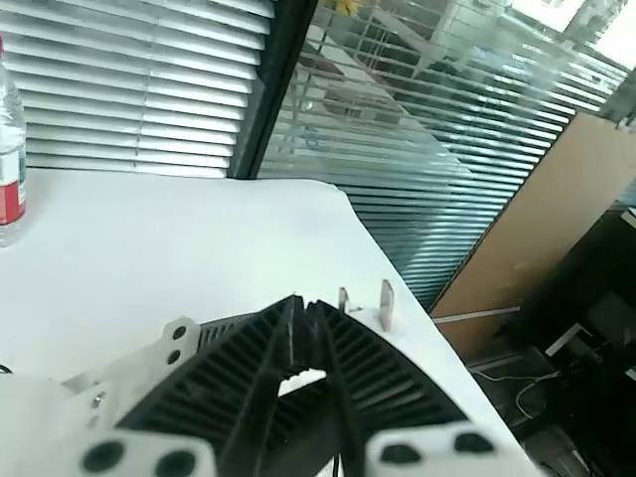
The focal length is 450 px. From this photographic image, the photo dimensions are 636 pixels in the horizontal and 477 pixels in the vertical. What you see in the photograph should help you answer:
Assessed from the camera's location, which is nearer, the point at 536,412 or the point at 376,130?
the point at 376,130

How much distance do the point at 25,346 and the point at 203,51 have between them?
423 mm

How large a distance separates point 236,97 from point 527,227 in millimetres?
929

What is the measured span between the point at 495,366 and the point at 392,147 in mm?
1258

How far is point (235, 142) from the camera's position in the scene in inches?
28.62

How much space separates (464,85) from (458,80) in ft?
0.073

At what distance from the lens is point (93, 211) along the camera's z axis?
0.589m

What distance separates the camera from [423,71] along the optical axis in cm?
79.1

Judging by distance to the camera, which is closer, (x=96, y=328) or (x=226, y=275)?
(x=96, y=328)

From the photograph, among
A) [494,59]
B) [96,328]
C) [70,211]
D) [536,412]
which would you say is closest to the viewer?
[96,328]

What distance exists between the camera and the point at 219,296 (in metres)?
0.557

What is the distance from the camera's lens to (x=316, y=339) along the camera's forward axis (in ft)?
0.386

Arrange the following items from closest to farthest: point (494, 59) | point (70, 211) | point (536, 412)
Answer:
point (70, 211), point (494, 59), point (536, 412)

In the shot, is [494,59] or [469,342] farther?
[469,342]

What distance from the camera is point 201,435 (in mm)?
83

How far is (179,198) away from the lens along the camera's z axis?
0.675m

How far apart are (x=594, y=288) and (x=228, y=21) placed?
1700 mm

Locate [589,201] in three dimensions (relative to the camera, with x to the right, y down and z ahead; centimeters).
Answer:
(76.3, -10.9, 130.6)

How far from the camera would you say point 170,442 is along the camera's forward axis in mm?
75

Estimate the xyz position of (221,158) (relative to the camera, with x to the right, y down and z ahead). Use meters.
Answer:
(-0.174, -0.132, 0.736)

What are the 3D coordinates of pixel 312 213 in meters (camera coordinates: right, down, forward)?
(-0.025, -0.044, 0.776)

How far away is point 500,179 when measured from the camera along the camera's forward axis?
1084 millimetres

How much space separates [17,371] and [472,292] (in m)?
1.238
